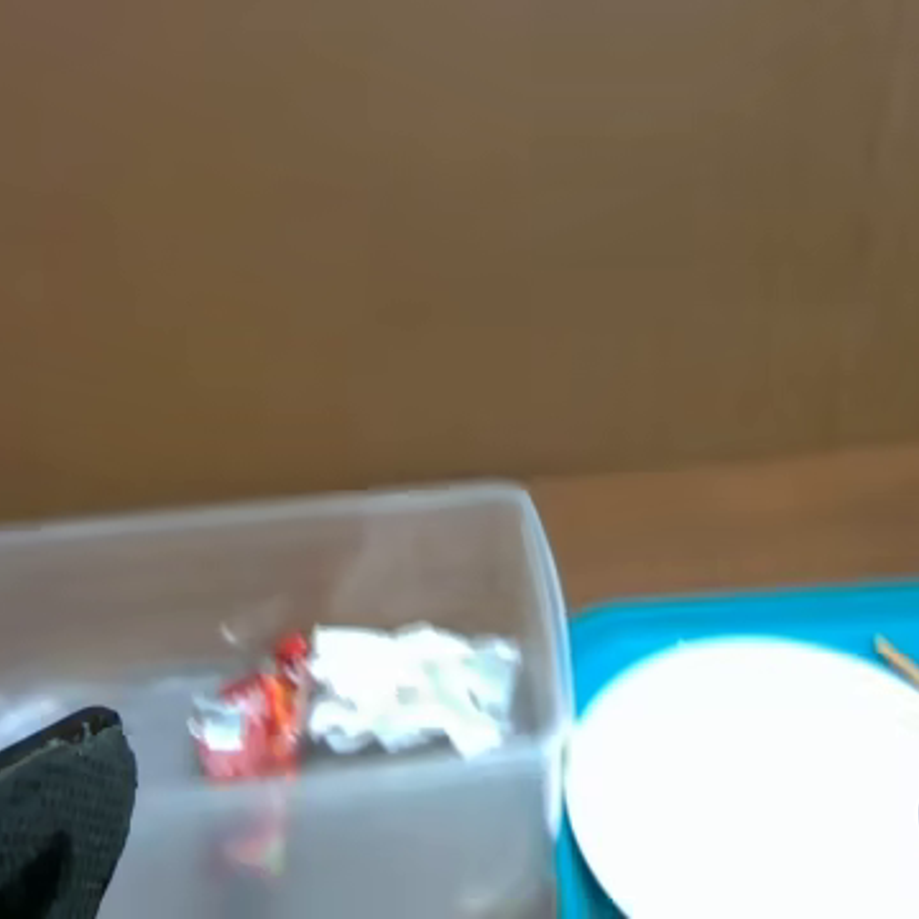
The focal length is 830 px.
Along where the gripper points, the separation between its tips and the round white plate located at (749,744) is 0.229 meters.
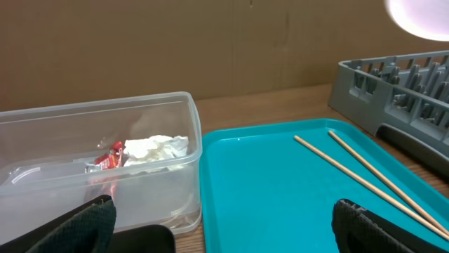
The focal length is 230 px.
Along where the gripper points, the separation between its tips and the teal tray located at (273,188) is 0.186 meters.
